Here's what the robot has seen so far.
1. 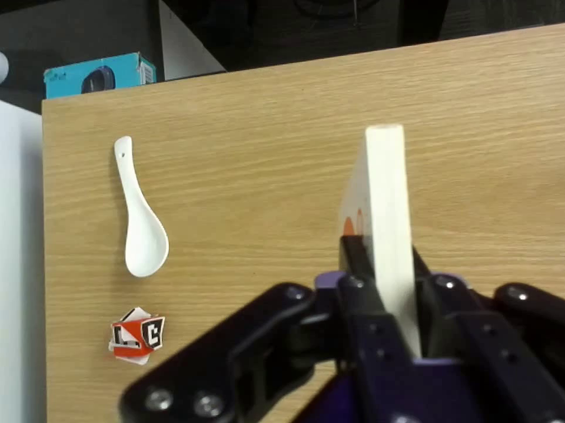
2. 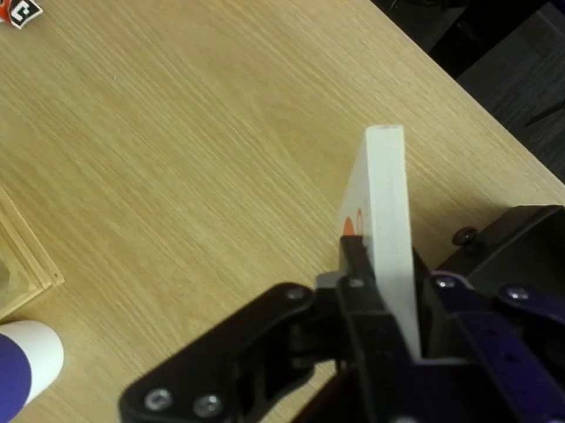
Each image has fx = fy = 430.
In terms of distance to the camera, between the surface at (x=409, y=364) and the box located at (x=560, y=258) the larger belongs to the box located at (x=560, y=258).
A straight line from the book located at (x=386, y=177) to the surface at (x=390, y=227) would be two centimetres long.
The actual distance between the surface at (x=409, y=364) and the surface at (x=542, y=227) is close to thirty-seven centimetres.
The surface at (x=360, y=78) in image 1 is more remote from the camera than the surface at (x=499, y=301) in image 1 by twenty-six centimetres.
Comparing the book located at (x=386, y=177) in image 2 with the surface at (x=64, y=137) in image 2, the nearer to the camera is the book located at (x=386, y=177) in image 2.
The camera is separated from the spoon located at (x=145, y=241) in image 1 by forty-one centimetres.
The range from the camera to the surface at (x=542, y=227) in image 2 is thirty-nine centimetres.
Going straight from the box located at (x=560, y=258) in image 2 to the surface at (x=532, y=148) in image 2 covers ninety-six centimetres.
